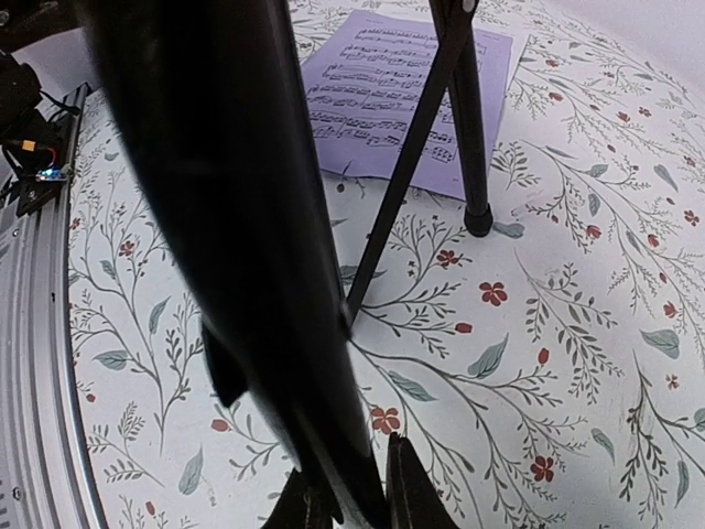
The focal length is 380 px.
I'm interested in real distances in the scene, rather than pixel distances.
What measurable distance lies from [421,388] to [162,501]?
6.38 inches

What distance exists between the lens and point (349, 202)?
260 mm

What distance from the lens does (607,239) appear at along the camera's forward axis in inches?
8.65

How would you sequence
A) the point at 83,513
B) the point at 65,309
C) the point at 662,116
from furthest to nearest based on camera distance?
the point at 662,116 → the point at 65,309 → the point at 83,513

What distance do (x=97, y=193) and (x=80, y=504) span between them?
11.04 inches

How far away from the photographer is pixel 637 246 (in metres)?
0.21

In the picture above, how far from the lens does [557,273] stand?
0.697 feet

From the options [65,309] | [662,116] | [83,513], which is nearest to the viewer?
[83,513]

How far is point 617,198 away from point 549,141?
0.07 meters

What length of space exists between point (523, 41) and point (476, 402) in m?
0.42

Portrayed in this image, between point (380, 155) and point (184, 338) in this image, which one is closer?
point (184, 338)

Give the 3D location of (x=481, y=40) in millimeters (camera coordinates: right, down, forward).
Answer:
(150, -261, 370)

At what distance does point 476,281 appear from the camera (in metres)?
0.22

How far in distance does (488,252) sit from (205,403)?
194mm

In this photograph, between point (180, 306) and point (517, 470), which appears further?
point (180, 306)

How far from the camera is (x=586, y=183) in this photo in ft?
0.81

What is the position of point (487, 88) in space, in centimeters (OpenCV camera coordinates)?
(12.7, -16.5, 31.5)

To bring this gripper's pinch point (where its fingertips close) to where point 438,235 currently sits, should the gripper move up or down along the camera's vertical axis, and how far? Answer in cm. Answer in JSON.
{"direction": "up", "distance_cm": 7.0}

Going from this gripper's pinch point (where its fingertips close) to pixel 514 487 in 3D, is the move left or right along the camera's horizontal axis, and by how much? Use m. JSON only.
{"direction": "right", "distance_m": 0.079}

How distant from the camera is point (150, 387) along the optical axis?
202mm

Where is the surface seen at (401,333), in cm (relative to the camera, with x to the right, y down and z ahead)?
(2.6, 3.9, 20.6)

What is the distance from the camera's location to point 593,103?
11.77 inches

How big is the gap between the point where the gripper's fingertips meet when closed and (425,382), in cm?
10.3

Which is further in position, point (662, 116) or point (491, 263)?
point (662, 116)

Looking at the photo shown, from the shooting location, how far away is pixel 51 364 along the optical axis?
0.705 feet

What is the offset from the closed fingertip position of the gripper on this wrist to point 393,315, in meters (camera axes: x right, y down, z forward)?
(0.021, -0.022, 0.119)

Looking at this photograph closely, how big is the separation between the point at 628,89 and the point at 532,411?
0.37m
